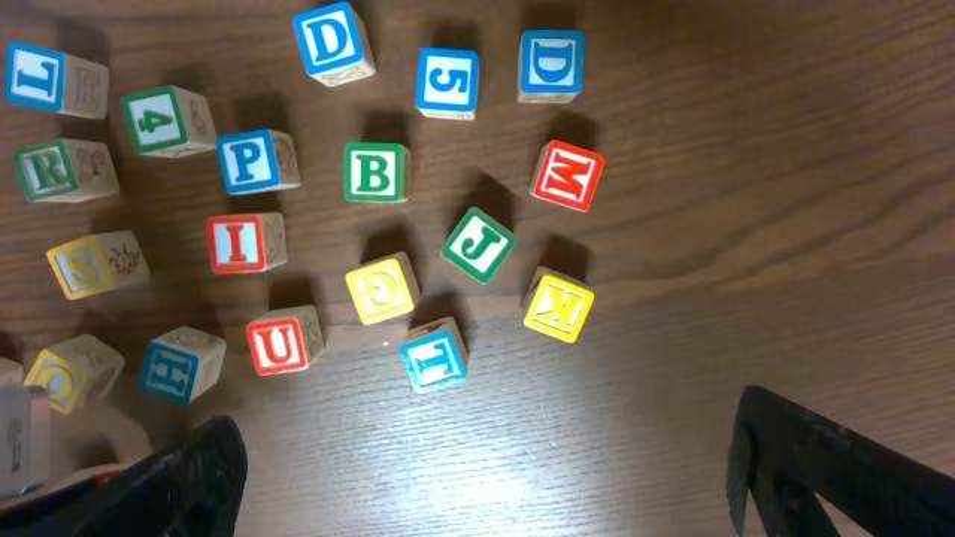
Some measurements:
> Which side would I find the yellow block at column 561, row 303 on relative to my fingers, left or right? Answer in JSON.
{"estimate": "right"}
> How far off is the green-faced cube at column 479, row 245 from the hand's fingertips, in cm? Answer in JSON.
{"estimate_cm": 16.8}
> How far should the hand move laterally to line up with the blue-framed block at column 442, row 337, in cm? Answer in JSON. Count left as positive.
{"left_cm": 1.7}
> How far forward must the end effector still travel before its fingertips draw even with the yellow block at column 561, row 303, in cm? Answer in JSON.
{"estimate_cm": 15.6}
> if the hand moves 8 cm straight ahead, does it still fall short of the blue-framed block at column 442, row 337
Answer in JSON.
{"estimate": true}
